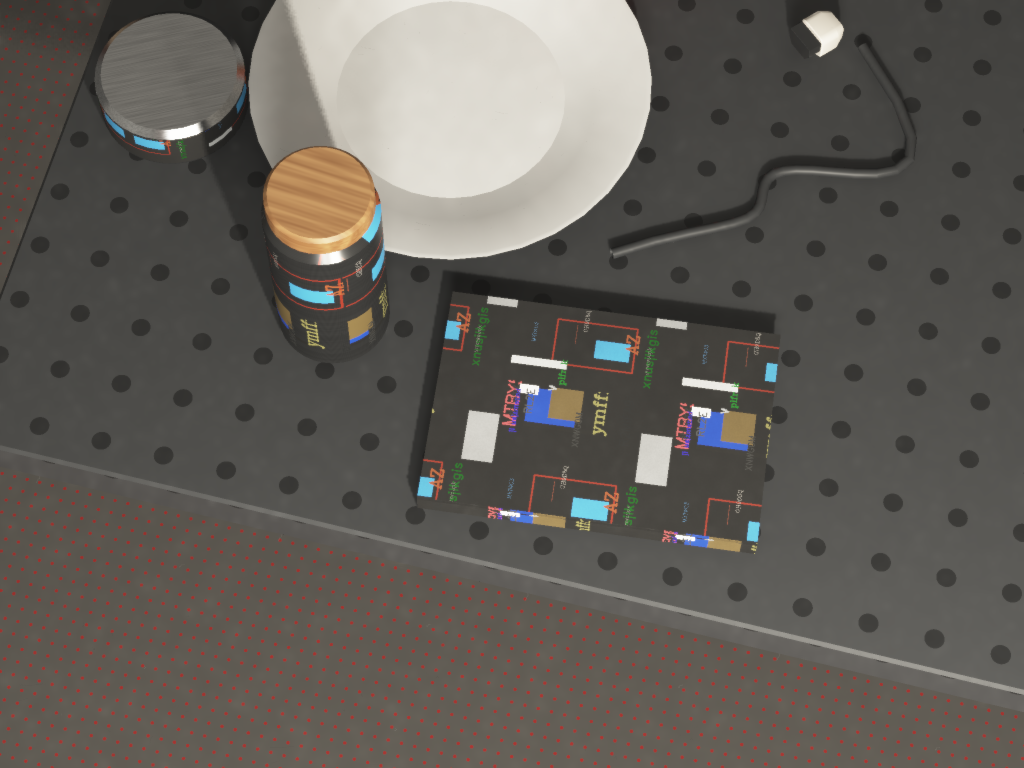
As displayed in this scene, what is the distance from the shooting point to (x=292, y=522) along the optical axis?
54.21 inches

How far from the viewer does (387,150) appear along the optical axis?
146.2cm

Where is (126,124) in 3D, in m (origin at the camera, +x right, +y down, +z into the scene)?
(-0.216, -0.145, 1.435)

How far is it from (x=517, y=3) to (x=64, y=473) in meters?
0.382

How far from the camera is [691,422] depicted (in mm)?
1382

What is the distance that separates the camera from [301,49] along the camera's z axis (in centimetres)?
147.9

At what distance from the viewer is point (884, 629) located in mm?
1347

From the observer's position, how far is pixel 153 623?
6.698 ft

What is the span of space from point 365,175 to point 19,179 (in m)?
0.981

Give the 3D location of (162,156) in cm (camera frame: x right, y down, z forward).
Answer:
(-19.8, -12.9, 145.0)

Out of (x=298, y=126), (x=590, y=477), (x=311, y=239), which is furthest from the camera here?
(x=298, y=126)

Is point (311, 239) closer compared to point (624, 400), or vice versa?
point (311, 239)

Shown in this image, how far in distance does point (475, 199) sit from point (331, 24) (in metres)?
0.141

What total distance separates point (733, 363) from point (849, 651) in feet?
0.558

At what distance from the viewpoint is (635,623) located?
2044mm

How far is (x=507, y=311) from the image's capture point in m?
1.410

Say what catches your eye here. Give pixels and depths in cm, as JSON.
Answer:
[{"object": "plate", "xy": [459, 109], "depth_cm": 147.4}, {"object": "book", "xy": [601, 422], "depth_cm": 138.2}]
